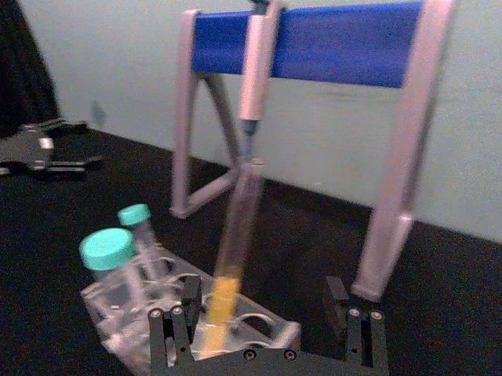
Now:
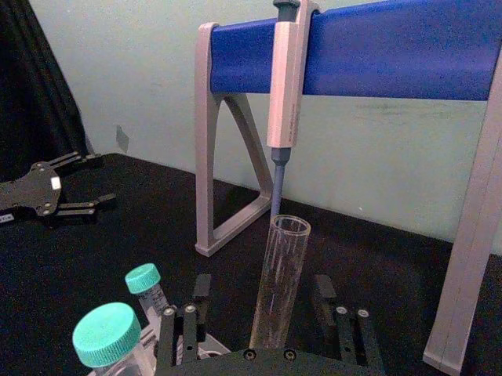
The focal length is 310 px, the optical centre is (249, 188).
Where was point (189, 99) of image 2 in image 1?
[168, 79]
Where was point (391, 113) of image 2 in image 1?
[345, 100]
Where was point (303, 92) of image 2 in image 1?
[271, 75]
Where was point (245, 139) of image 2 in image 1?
[220, 116]
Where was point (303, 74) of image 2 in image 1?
[271, 60]
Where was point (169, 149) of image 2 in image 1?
[145, 126]
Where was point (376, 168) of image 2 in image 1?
[332, 148]
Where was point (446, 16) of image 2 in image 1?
[379, 22]
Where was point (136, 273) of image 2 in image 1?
[127, 210]
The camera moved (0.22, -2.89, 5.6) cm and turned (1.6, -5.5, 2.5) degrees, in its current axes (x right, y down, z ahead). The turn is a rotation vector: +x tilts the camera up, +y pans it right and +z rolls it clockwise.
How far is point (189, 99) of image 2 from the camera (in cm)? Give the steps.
In image 1: (168, 79)
Lens distortion: small
Without the rotation = (168, 79) rotated by (-1.6, 5.5, -2.5) degrees = (195, 94)
Parallax in x = 195 - 189 = 6 px, too small to triangulate
Depth by eye ≈ 58.1 cm
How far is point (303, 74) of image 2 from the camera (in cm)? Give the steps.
In image 1: (271, 60)
Lens distortion: small
Without the rotation = (271, 60) rotated by (-1.6, 5.5, -2.5) degrees = (295, 67)
Parallax in x = 295 - 303 = -8 px, too small to triangulate
Depth by eye ≈ 26.4 cm
